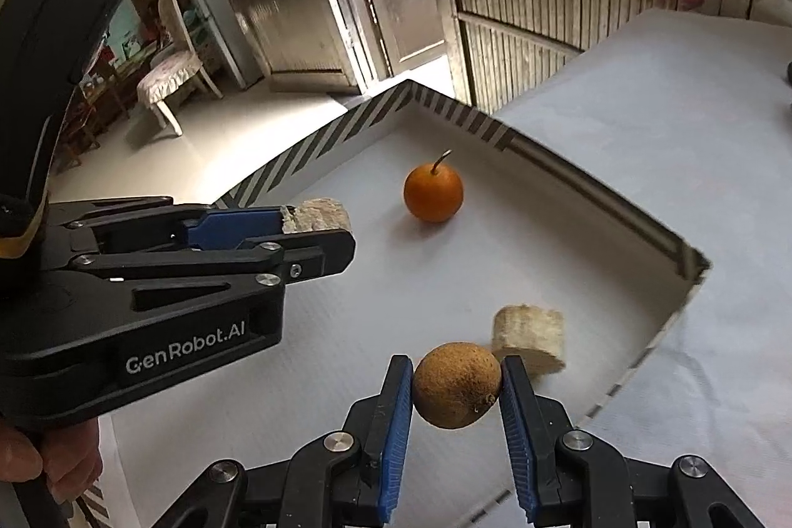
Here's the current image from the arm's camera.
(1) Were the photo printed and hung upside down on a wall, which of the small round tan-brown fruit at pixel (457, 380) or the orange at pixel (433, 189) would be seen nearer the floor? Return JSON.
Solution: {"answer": "the orange"}
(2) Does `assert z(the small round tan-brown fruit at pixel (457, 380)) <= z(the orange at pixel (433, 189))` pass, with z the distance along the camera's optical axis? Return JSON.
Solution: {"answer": "yes"}
